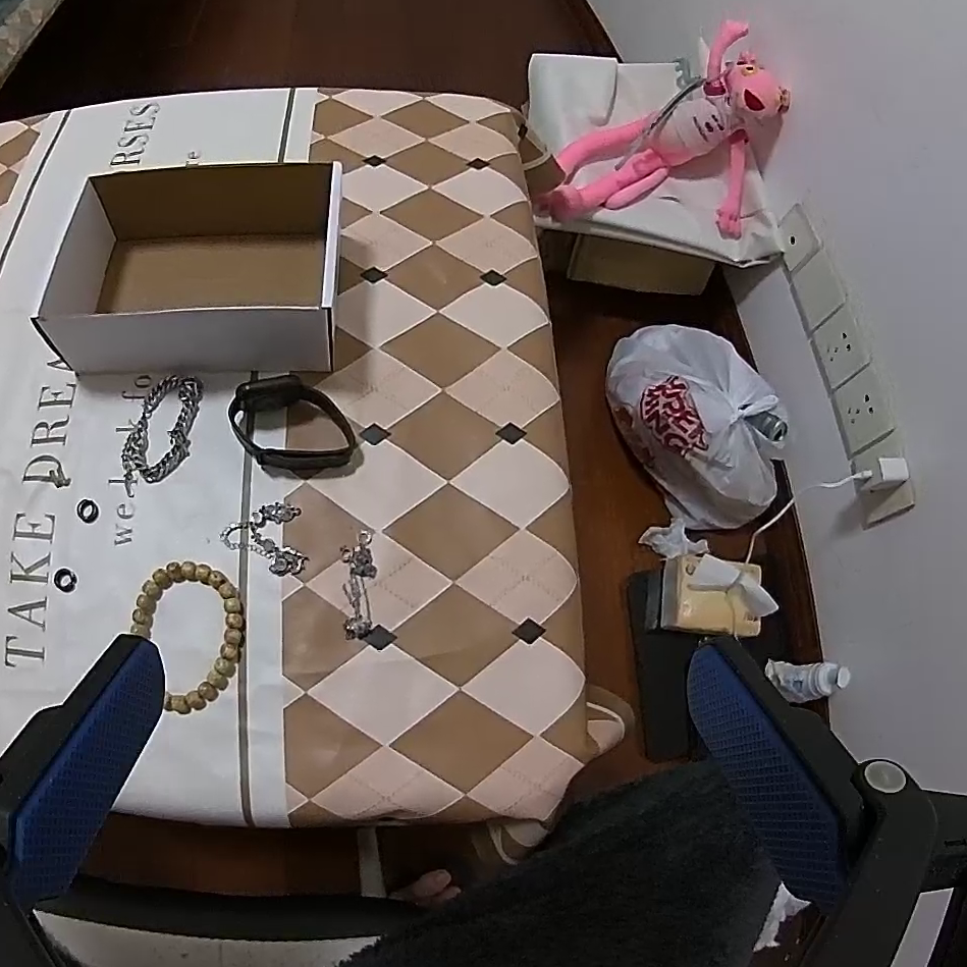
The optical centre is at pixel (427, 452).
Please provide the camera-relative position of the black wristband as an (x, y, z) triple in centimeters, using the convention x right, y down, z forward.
(-8.3, -4.0, 35.3)
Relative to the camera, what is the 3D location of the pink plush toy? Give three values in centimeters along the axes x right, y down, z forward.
(42.3, -49.9, 66.6)
